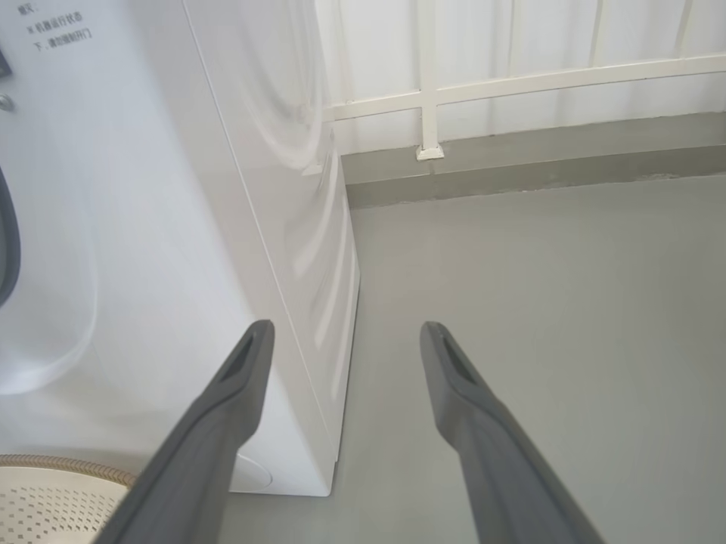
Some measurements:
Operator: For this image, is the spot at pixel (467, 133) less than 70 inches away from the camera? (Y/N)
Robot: Y
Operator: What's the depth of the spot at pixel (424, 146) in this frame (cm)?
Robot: 106.1 centimetres
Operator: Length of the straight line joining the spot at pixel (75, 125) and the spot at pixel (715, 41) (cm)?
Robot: 135.2 centimetres
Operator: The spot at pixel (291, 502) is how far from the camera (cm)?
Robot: 41.3 centimetres
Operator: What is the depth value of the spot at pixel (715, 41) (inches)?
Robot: 37.4 inches
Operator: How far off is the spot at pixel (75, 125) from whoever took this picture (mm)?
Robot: 173 millimetres
